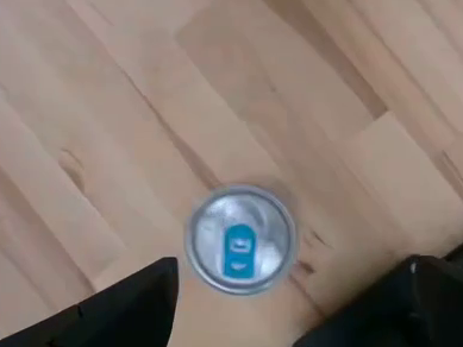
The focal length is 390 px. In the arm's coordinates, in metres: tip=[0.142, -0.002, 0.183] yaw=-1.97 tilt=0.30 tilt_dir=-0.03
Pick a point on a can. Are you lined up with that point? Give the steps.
Can: at (239, 229)
Going straight down, the gripper lands at: (304, 207)
Gap right in the picture: about -0.029 m
Gap up in the picture: about 0.001 m
Picture right, in the arm's axes = (cos(yaw), sin(yaw)) = (cos(-1.97), sin(-1.97)) = (-0.389, -0.921)
Picture up, in the arm's axes = (-sin(yaw), cos(yaw)) = (0.921, -0.389)
Move = gap right * picture right + gap up * picture up = -0.029 * (-0.389, -0.921) + 0.001 * (0.921, -0.389) = (0.012, 0.026) m
Target = tip + move = (0.142, -0.002) + (0.012, 0.026) = (0.154, 0.024) m
Distance to move = sqrt(0.012^2 + 0.026^2) = 0.029 m
Lined up (within 0.02 m)? 0.029 >= 0.02, so no
